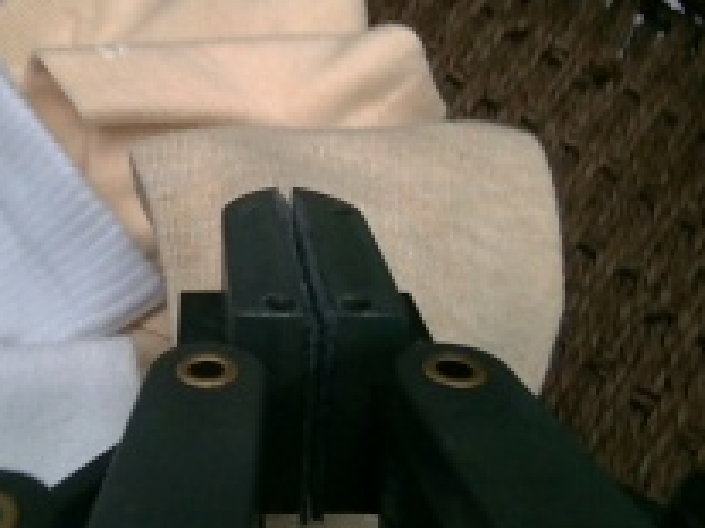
Please report the distance between the lens and the spot at pixel (624,417). I need it in inches. Leave out the unit.
7.1

Please report the distance between the lens and the spot at pixel (11,223). I need it in inches. Leave out the unit.
5.9

Please report the distance between the lens and the spot at pixel (178,134). I need it in inches. Leave out the unit.
5.4

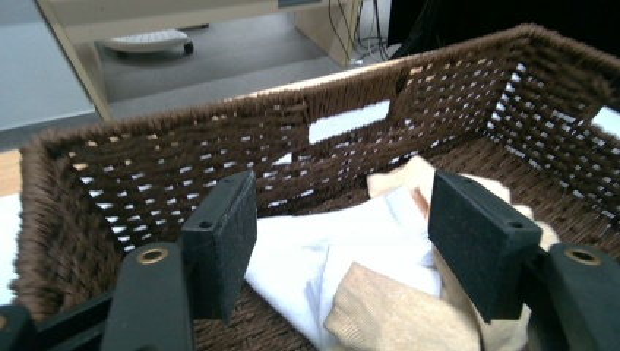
Please report the distance between the lens and the white cloth at (322,253). I need it in inches. Leave out the unit.
8.5

Please report the distance between the lens and the spot at pixel (442,65). I need it in inches. Leave out the unit.
10.1

Please report the distance between the lens and the spot at pixel (597,237). I need it in inches. Leave out the unit.
10.3

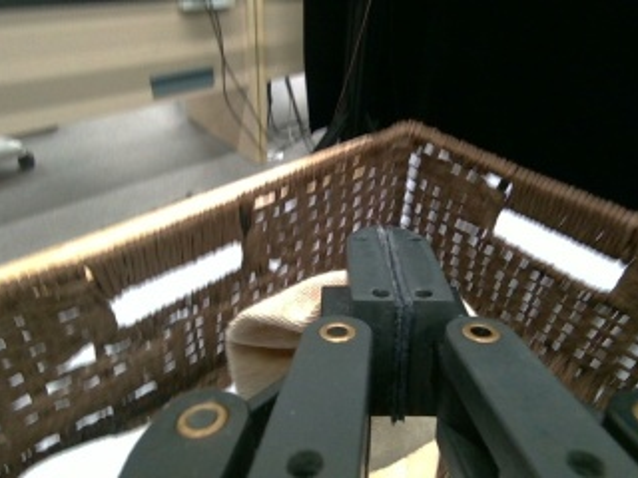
Please report the distance between the lens and the spot at pixel (98,48). I need it in inches. Leave out the unit.
47.9

Please report the distance between the lens and the spot at pixel (28,82). I need it in inches. Leave out the unit.
45.7

Please report the distance between the lens and the spot at pixel (68,371). I need it in inches. Leave out the unit.
8.5

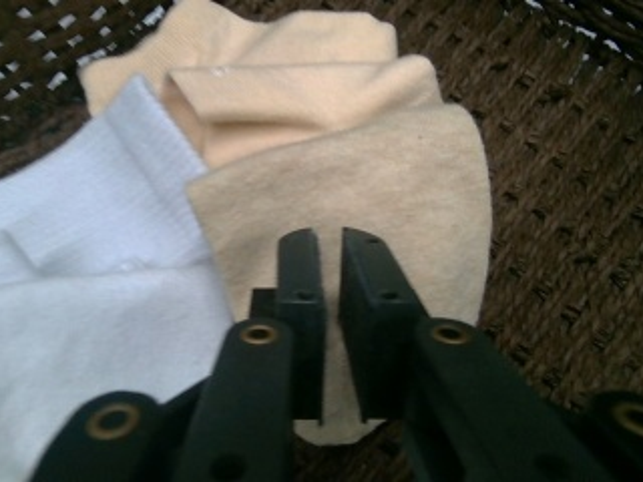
Please report the distance between the lens and the spot at pixel (422,49). I need it in inches. Leave out the unit.
7.6

Please report the distance between the lens and the white sock at (7,332). I need it in inches. Leave out the unit.
3.9

Please report the distance between the lens and the spot at pixel (23,41). I need it in inches. Leave out the unit.
5.5

